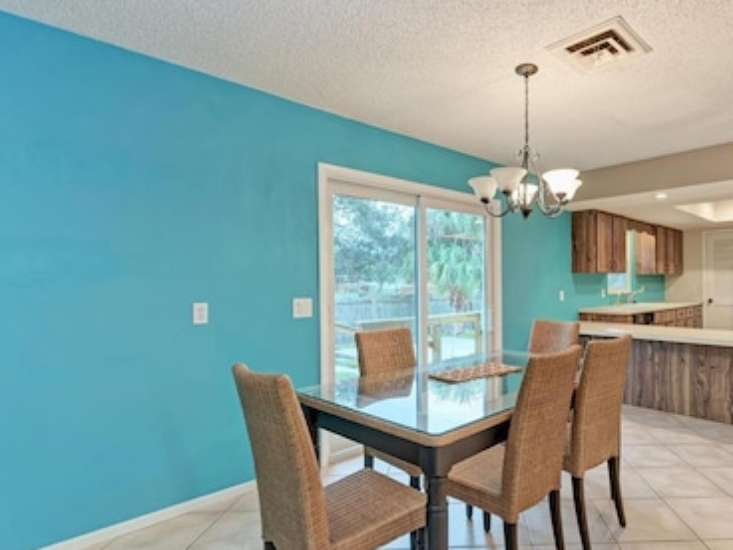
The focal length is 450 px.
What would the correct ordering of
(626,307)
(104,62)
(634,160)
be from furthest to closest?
(626,307)
(634,160)
(104,62)

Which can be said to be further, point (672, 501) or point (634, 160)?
point (634, 160)

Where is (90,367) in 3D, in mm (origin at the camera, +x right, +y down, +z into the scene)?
(-1206, 437, 2478)

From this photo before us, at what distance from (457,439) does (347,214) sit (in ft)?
6.85

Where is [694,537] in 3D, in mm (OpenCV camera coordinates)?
(1547, 1240, 1781)

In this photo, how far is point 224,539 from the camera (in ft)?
7.75

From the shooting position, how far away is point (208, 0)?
2042mm

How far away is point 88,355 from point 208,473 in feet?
2.87

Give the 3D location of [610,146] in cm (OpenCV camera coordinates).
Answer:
(205, -107, 334)

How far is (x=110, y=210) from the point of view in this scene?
99.2 inches

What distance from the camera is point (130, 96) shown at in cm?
257

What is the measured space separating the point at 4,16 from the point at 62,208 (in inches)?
32.0

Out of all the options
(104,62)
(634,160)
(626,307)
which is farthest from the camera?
(626,307)

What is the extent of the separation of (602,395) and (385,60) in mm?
1967

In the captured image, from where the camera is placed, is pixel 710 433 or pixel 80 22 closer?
pixel 80 22

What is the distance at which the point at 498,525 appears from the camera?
2.19 m

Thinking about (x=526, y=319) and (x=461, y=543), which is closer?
(x=461, y=543)

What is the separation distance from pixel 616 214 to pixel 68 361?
16.6ft

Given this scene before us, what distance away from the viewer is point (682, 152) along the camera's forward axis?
329 cm

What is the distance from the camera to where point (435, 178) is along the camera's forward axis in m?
3.64

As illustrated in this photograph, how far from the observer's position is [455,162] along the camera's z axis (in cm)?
378

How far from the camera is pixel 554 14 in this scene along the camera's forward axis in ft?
5.77

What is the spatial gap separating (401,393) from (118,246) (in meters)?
1.56
